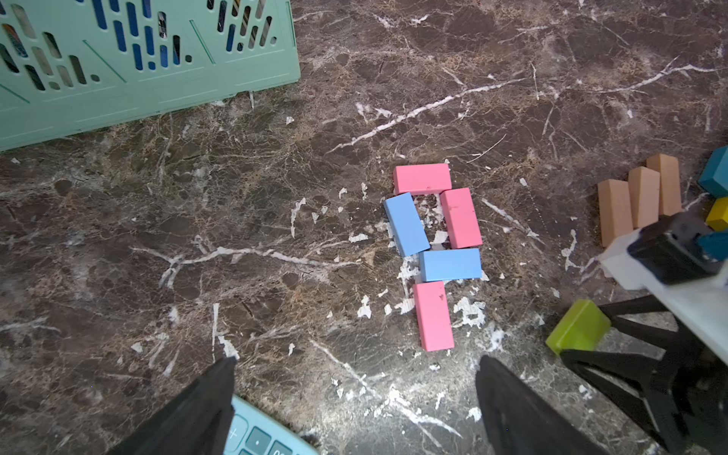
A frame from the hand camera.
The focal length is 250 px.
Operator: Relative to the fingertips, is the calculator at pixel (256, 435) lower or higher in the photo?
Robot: Lower
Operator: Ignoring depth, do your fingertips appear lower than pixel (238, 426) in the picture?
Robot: Nope
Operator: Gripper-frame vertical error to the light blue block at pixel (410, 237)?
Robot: Down by 40 mm
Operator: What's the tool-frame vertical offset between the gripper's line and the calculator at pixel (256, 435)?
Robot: Down by 162 mm
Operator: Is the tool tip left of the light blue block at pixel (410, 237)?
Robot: Yep
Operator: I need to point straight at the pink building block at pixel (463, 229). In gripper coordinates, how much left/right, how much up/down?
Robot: Right by 114 mm and down by 36 mm
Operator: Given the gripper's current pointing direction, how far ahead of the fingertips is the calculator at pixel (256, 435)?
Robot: 58 mm
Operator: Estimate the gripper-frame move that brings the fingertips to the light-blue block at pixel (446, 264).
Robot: Right by 92 mm, down by 61 mm and forward by 153 mm
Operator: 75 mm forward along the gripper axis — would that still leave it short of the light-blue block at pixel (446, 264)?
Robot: Yep
